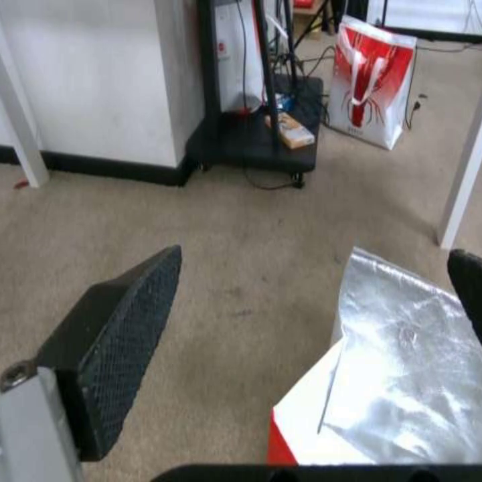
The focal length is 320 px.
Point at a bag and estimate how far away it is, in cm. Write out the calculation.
Pixel: (375, 57)
Edges: (333, 77), (409, 88)
Size in pixels = √((409 - 333)² + (88 - 77)²) = 77 px
Physical size ≈ 28.4 cm
Depth = focal length × physical size / size in pixels = 320 × 28.4 / 77 = 118.0 cm
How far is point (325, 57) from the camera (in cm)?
203.0
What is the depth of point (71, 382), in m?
0.061
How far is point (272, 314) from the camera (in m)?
0.710
